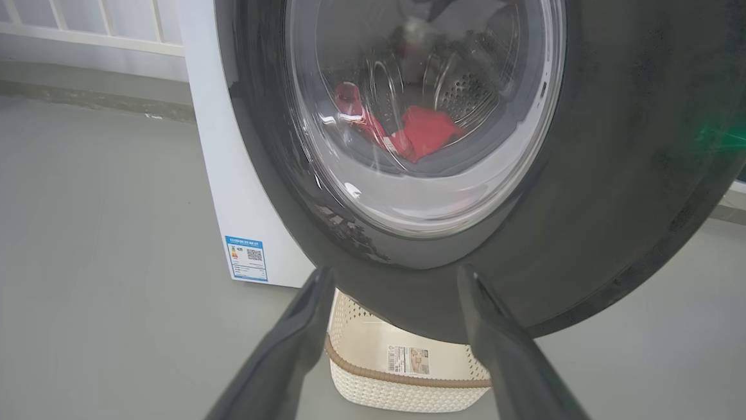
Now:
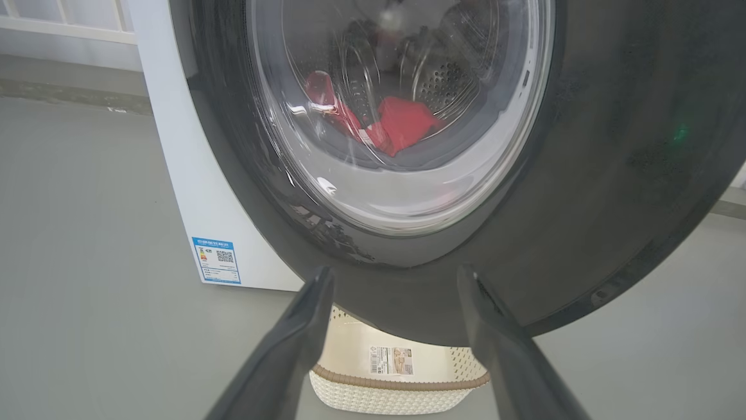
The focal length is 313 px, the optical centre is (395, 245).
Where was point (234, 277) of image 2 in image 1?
[262, 274]
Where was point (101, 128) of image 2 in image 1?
[139, 133]
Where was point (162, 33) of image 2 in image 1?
[208, 48]
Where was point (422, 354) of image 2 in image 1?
[438, 354]
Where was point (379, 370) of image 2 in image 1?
[396, 368]
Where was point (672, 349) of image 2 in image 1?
[694, 360]
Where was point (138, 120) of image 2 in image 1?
[174, 126]
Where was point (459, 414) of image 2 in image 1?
[474, 415]
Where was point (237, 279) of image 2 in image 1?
[264, 276]
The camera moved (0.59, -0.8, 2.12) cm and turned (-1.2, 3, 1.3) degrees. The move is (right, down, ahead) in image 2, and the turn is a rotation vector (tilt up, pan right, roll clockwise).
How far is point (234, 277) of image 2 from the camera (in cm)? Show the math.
Match in image 1: (262, 274)
Lens distortion: small
Corrected for the turn = (262, 274) rotated by (1.2, -3, -1.3) degrees = (243, 271)
Disparity in x = 243 - 234 = 9 px, too small to triangulate
Estimated depth ~ 58.9 cm
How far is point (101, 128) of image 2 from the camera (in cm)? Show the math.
Match in image 1: (139, 133)
Lens distortion: too large to triangulate
Estimated depth ~ 97.5 cm
